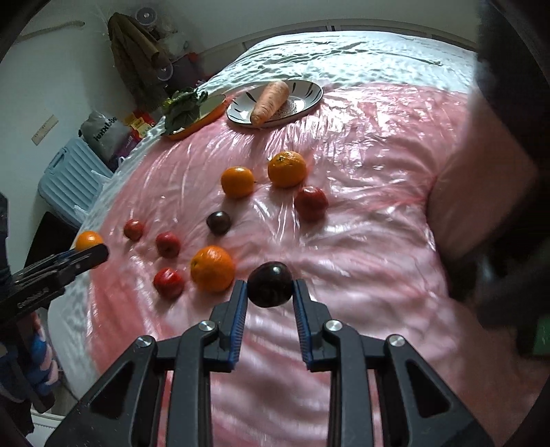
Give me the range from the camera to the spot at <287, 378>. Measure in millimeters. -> roughly 128 millimeters
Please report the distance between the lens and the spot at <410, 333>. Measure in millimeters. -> roughly 122 millimeters
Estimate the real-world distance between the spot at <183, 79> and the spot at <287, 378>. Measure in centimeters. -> roughly 222.1 centimeters
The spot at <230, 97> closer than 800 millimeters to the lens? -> yes
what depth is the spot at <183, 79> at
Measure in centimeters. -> roughly 150.4 centimeters
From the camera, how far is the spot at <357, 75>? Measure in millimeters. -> roughly 343 millimeters
